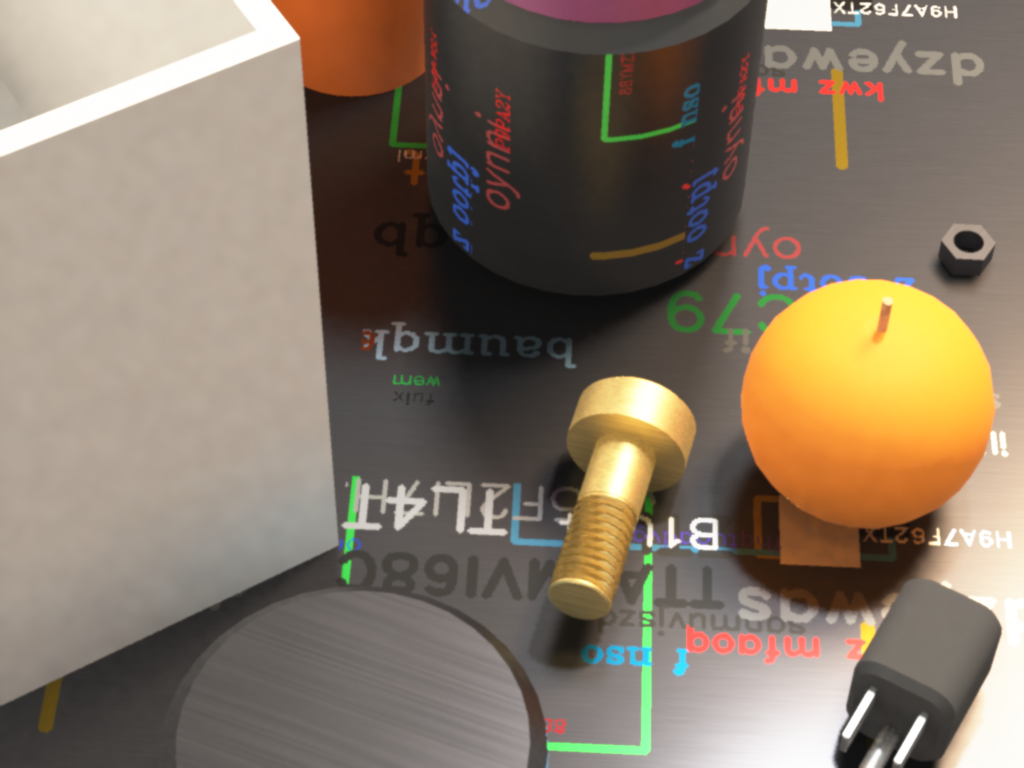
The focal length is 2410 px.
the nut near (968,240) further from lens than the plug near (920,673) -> Yes
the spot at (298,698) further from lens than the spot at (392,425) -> No
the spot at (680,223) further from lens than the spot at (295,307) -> Yes
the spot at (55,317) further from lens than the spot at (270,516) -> No
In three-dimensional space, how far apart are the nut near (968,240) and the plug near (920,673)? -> 16.2 centimetres
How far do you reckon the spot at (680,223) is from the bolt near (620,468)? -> 7.9 centimetres
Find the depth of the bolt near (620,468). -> 58.7 centimetres
